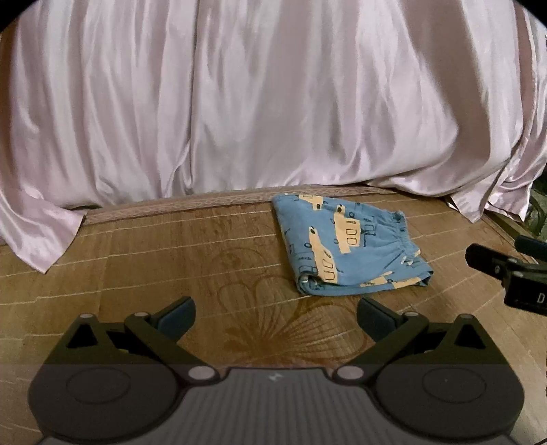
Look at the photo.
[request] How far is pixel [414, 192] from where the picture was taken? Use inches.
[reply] 21.4 inches
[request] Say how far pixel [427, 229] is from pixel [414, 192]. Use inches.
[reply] 5.3 inches
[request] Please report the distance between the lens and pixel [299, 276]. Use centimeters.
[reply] 27.4 centimeters
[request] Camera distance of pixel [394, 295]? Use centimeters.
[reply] 30.4 centimeters
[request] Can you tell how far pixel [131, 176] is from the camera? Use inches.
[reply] 15.9 inches
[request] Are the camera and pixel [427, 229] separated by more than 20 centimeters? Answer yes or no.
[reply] yes
